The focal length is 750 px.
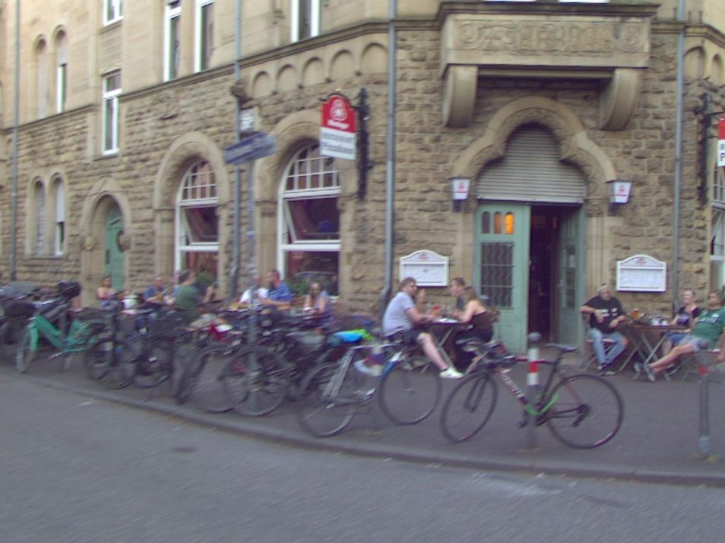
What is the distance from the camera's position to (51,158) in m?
20.1

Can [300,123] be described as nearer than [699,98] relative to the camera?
No

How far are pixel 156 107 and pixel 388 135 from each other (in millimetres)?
6839

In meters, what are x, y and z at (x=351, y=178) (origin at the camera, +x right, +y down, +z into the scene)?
(-0.19, -1.50, 12.54)

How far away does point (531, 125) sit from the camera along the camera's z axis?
12.3 metres

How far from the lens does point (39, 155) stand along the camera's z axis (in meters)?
20.7

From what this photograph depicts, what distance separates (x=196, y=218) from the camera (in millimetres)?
16903

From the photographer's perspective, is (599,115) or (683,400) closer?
(683,400)

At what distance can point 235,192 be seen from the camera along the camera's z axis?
577 inches

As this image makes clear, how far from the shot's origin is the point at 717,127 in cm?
1259

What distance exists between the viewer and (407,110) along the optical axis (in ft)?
39.5

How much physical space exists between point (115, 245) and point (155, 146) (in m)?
3.41

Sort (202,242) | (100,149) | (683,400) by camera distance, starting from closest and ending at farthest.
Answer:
(683,400), (202,242), (100,149)

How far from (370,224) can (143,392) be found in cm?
482

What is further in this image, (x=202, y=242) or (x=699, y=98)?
(x=202, y=242)

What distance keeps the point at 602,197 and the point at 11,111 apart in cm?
1762

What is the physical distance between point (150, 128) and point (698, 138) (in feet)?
36.7

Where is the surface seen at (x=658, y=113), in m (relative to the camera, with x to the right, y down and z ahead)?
(4.65, -2.41, 12.07)

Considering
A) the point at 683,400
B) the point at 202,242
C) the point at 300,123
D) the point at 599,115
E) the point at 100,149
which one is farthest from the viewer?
the point at 100,149

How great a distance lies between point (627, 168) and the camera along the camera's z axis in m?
12.1

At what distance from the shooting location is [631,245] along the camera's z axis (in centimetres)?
1209

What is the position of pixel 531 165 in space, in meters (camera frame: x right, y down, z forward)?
(2.73, -1.68, 12.37)

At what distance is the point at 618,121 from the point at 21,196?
16952 mm
